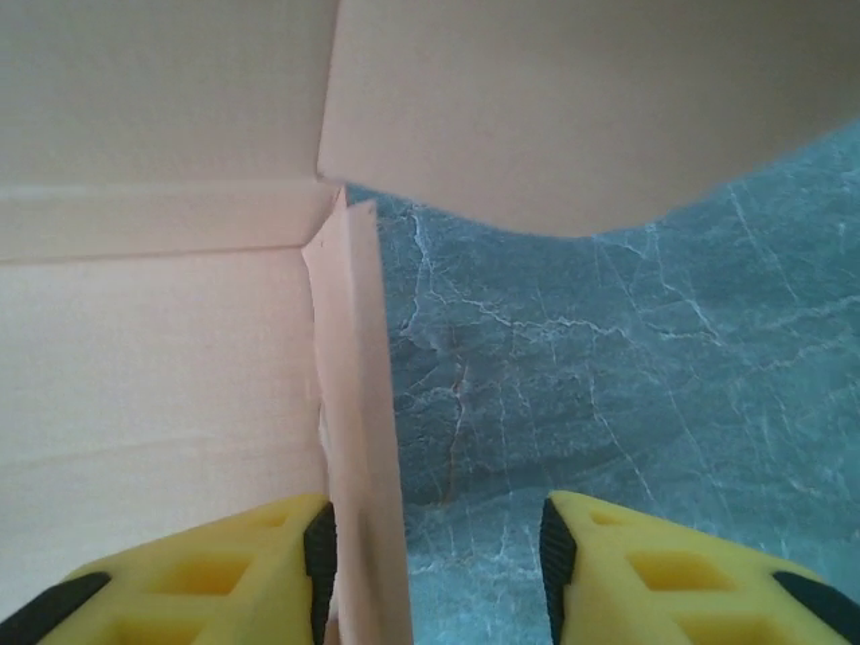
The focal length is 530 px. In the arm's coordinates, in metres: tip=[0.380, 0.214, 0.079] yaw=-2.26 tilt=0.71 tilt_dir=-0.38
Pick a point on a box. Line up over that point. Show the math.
Box: at (195, 346)
Going straight down, the gripper lands at: (490, 484)
Error right in the picture ≈ -0.068 m
Error up in the picture ≈ 0.037 m
Picture right, in the arm's axes = (cos(yaw), sin(yaw)) = (cos(-2.26), sin(-2.26)) = (-0.636, -0.772)
Picture up, in the arm's axes = (-sin(yaw), cos(yaw)) = (0.772, -0.636)
Move = error right * picture right + error up * picture up = -0.068 * (-0.636, -0.772) + 0.037 * (0.772, -0.636) = (0.072, 0.029) m
Target = tip + move = (0.380, 0.214) + (0.072, 0.029) = (0.452, 0.243) m
Distance to move = sqrt(0.072^2 + 0.029^2) = 0.078 m
Lined up to begin with (within 0.02 m)? 0.078 >= 0.02, so no
